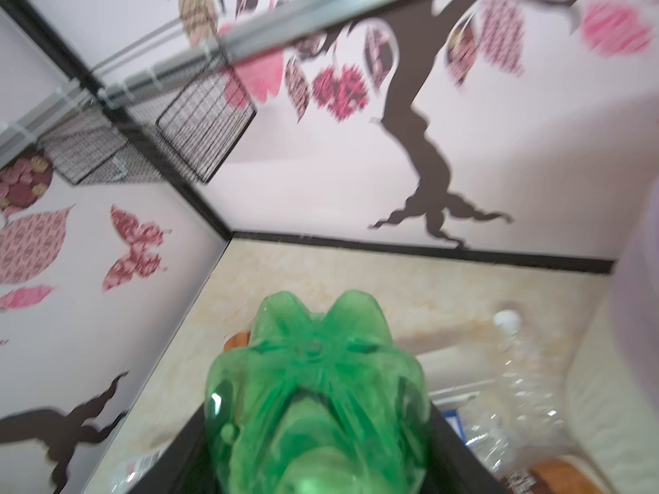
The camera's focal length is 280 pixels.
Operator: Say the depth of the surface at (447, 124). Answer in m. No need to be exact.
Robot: 0.39m
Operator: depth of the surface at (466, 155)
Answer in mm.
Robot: 419mm
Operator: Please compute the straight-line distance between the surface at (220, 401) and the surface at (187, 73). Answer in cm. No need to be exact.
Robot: 47cm
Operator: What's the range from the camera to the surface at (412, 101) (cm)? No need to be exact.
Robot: 38cm
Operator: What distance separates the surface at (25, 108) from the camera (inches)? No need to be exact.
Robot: 17in
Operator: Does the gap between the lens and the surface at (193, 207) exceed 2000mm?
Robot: Nope
